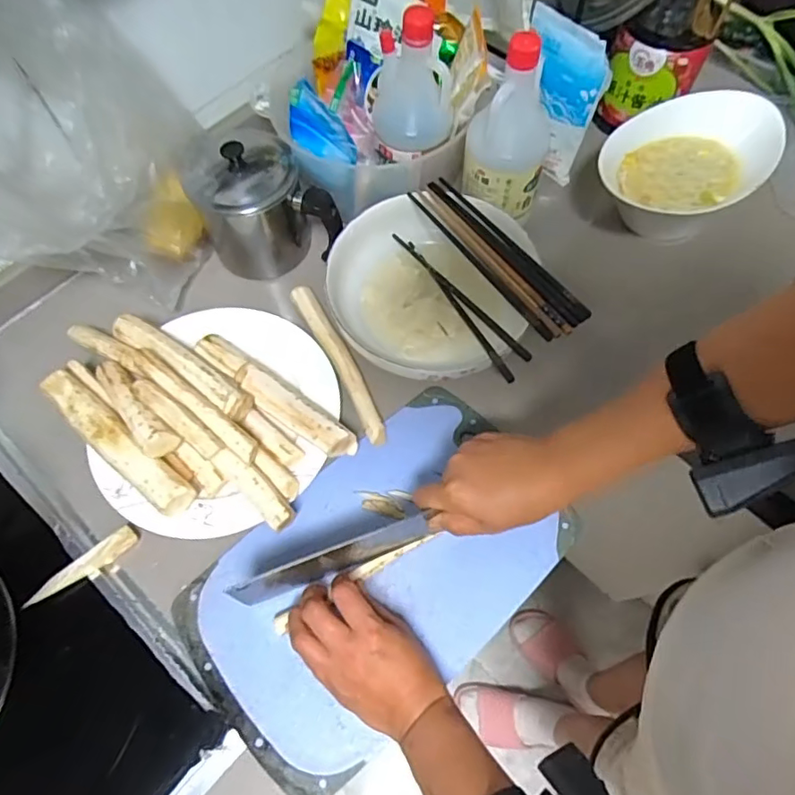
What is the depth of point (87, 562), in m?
0.483
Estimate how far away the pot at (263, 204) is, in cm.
61.2
